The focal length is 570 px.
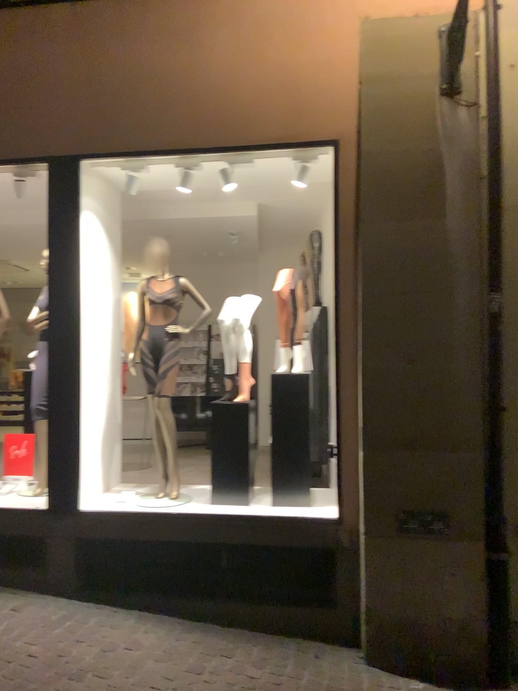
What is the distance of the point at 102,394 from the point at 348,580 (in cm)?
216

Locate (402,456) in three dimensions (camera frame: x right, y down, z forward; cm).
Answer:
(86, 70, 340)

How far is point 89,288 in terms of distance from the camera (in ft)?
13.5

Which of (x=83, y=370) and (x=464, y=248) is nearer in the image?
(x=464, y=248)

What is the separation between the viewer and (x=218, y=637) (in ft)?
11.3

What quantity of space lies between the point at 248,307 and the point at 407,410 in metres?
1.36

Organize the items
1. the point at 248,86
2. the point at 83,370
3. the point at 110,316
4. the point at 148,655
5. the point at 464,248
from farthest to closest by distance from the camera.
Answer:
1. the point at 110,316
2. the point at 83,370
3. the point at 248,86
4. the point at 464,248
5. the point at 148,655

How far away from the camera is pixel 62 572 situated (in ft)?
12.5

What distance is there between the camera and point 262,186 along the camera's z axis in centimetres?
454

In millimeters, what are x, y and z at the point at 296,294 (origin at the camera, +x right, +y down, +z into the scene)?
(278, -312, 4090)

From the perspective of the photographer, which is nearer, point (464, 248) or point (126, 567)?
point (464, 248)

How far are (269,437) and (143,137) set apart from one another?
218cm

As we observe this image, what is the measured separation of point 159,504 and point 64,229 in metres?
1.96

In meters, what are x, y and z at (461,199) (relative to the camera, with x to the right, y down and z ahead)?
(1.24, -0.84, 3.48)

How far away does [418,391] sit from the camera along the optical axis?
135 inches

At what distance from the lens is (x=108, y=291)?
14.6ft

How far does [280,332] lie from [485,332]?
1.38 meters

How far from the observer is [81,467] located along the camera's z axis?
393 centimetres

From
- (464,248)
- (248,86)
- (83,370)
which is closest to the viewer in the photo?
(464,248)

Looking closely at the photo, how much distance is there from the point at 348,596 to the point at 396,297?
6.10 feet

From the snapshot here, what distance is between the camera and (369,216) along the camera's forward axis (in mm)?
3545

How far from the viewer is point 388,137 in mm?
3561
